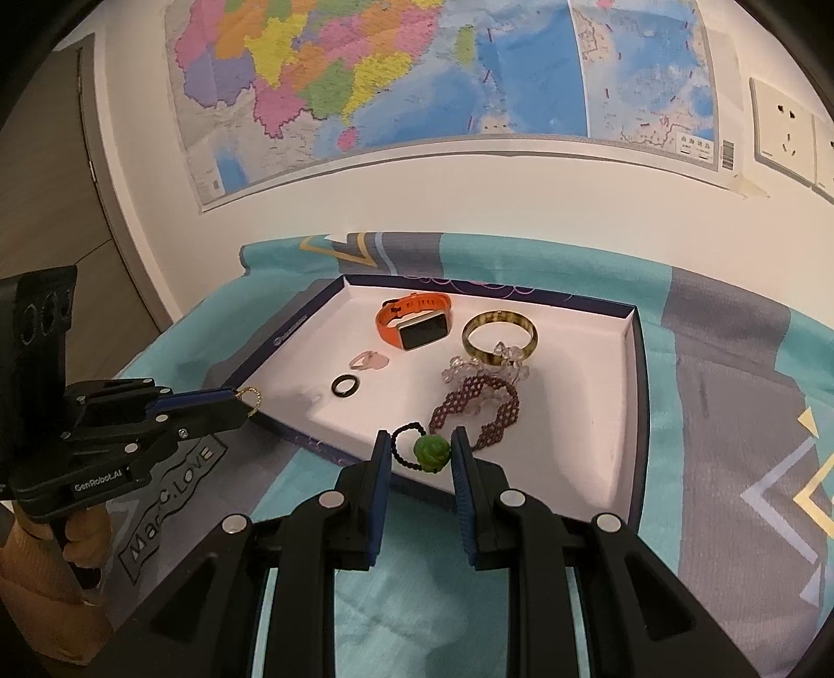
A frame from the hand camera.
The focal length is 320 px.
The real-world width of the watch seen at <432, 326> is close to 63 millimetres.
From where the picture was taken, the watch seen at <432, 326> is about 261 millimetres away.
